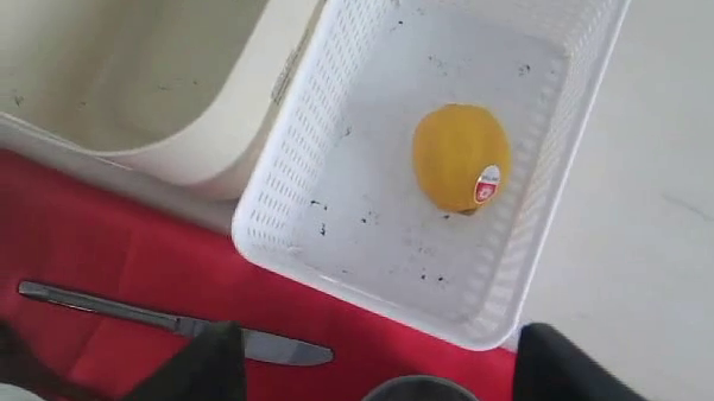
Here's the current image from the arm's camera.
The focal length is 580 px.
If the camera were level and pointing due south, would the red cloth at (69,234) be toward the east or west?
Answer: East.
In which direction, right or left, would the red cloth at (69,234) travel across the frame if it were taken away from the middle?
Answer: Left.
